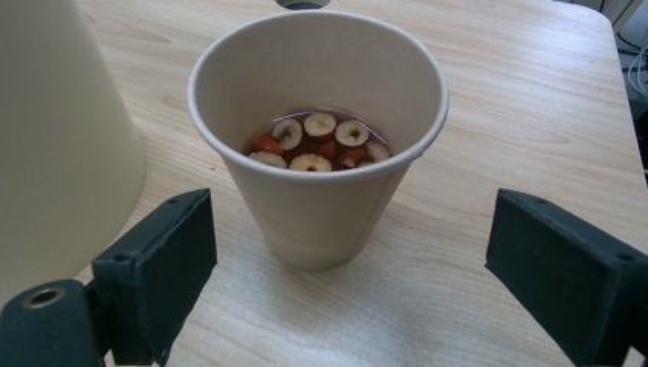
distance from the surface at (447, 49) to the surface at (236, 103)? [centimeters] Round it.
roughly 19 centimeters

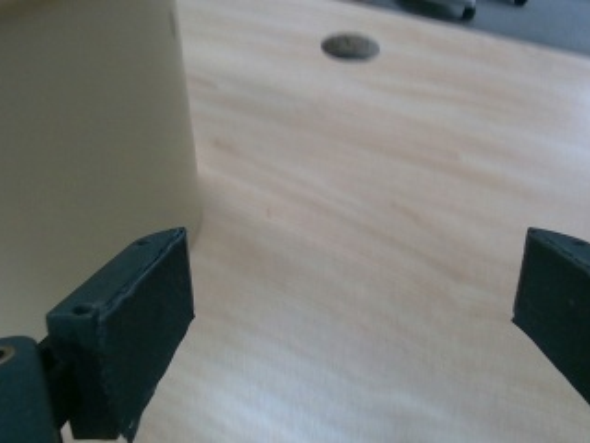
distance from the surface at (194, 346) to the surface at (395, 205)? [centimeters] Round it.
roughly 12 centimeters

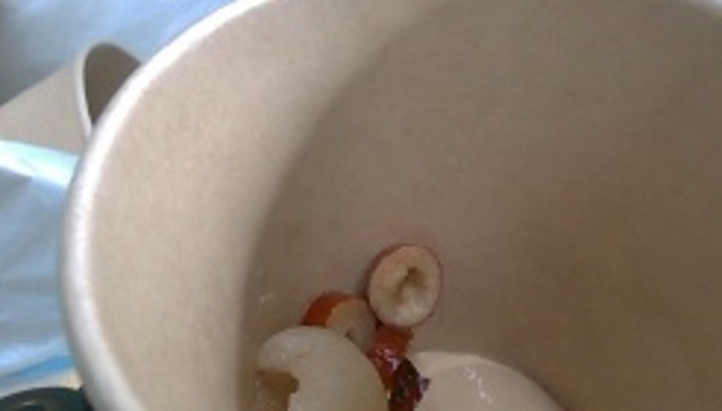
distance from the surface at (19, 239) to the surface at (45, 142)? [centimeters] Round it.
roughly 5 centimeters

